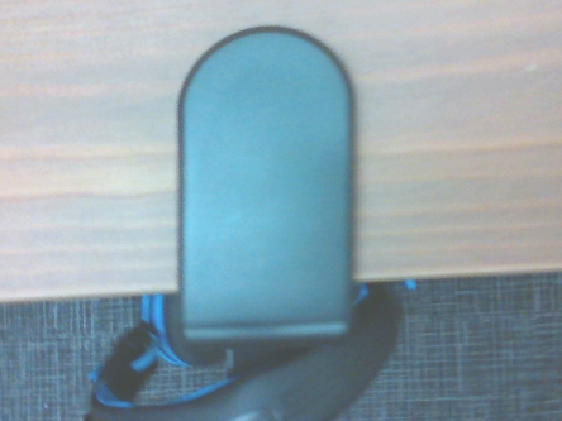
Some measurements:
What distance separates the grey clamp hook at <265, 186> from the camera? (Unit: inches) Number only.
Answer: 6.4
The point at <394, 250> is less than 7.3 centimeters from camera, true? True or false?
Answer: False
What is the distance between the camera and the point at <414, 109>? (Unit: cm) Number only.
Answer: 16.9
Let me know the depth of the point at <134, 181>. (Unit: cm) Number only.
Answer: 17.2
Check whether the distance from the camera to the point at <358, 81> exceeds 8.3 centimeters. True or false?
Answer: True
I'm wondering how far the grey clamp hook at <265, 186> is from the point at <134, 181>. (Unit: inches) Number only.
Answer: 1.2
